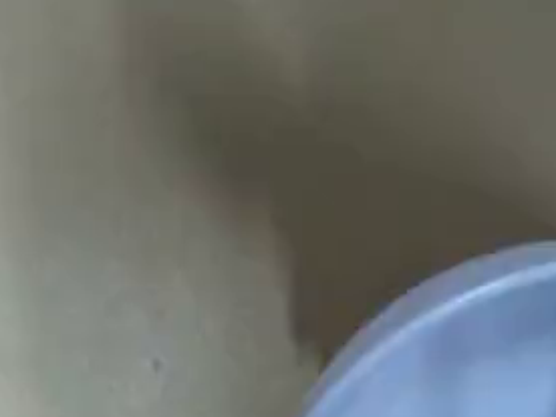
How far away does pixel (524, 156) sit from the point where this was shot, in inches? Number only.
7.3
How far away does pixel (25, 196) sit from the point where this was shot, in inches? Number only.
7.6
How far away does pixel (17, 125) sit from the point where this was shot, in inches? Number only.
7.4
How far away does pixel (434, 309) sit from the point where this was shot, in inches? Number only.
4.6
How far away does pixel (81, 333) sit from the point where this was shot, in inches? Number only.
7.9
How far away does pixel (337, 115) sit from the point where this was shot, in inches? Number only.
7.3
